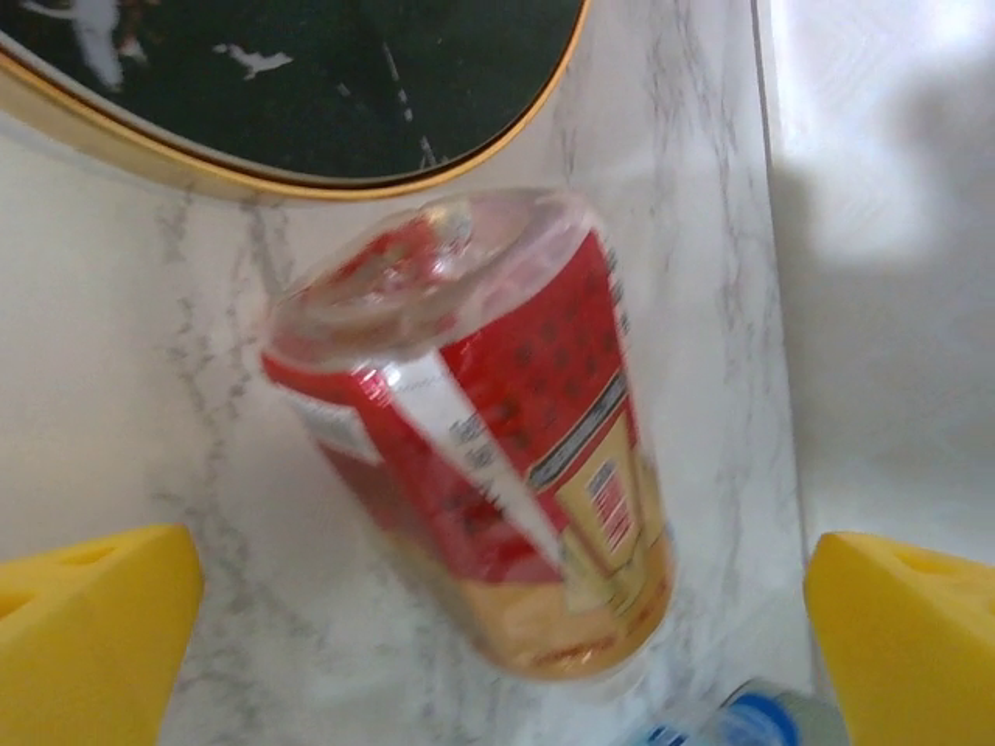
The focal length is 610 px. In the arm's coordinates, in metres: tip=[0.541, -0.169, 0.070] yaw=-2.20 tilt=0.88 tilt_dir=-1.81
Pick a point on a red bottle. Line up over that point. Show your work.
Red bottle: pixel (482, 435)
Spot straight below the gripper: (452, 536)
Error right in the picture ≈ -0.004 m
Error up in the picture ≈ 0.021 m
Picture right, in the arm's axes = (cos(yaw), sin(yaw)) = (cos(-2.20), sin(-2.20)) = (-0.589, -0.808)
Picture up, in the arm's axes = (-sin(yaw), cos(yaw)) = (0.808, -0.589)
Move = error right × picture right + error up × picture up = -0.004 × (-0.589, -0.808) + 0.021 × (0.808, -0.589) = (0.019, -0.009) m
Target = tip + move = (0.541, -0.169) + (0.019, -0.009) = (0.560, -0.178) m
Length of the move = √(0.019² + (-0.009)²) = 0.021 m
Already lined up (within 0.02 m)? 0.021 ≥ 0.02, so no
